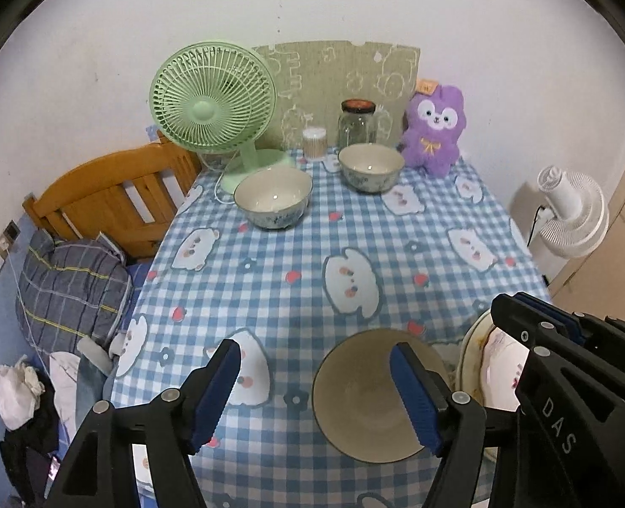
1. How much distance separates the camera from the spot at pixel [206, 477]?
7.6 inches.
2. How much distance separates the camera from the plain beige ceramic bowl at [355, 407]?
7.7 inches.
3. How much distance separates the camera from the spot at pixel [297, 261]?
15.3 inches.
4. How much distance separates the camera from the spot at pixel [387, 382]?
8.3 inches.
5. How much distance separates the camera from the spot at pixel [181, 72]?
10.8 inches.
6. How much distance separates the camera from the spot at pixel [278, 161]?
21.7 inches.
